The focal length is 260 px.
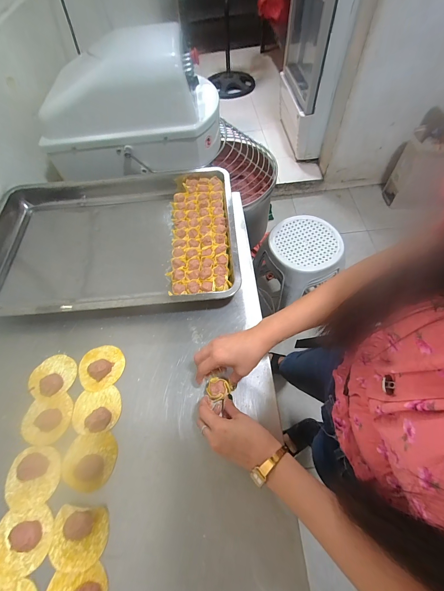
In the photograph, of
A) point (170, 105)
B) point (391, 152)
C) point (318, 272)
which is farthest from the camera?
point (391, 152)

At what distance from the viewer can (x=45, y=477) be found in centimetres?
40.2

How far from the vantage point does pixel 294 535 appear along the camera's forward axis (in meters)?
0.348

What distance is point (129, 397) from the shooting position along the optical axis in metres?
0.454

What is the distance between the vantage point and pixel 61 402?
450 millimetres

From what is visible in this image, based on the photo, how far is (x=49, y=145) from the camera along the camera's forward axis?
28.66 inches

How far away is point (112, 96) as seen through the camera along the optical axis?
0.709 meters

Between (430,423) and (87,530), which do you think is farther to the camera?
(87,530)

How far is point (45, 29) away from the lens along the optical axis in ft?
3.282

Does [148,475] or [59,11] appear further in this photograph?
[59,11]

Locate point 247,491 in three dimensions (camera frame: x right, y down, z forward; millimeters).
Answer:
(38, 292, 385)

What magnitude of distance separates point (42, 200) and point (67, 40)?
94.6 centimetres

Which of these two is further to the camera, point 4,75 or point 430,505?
point 4,75

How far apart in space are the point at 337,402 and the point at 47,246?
31.94 inches

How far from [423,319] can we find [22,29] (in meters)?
1.435

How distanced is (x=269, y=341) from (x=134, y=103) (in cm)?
75.2

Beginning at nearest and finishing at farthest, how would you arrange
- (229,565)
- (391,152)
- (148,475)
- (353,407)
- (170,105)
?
(353,407)
(229,565)
(148,475)
(170,105)
(391,152)

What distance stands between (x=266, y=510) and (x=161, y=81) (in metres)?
0.933

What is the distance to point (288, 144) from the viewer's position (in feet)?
6.082

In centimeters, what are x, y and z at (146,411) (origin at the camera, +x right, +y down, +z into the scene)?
(-12.9, 19.8, 44.1)

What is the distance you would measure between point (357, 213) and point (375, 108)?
547 mm

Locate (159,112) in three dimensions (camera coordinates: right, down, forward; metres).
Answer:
(-0.175, -0.515, 0.727)

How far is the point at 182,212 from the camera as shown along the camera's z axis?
0.633 metres
